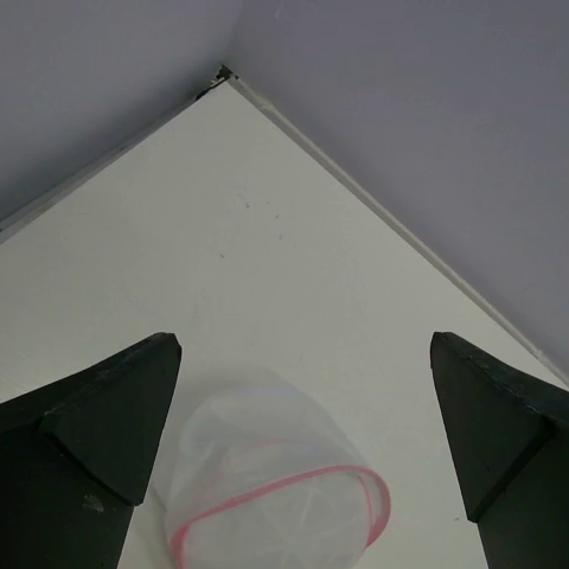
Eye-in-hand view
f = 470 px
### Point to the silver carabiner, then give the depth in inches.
Not in this picture.

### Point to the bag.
<272, 486>

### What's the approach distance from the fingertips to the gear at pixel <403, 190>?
No gear visible.

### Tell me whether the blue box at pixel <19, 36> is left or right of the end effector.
Not in frame.

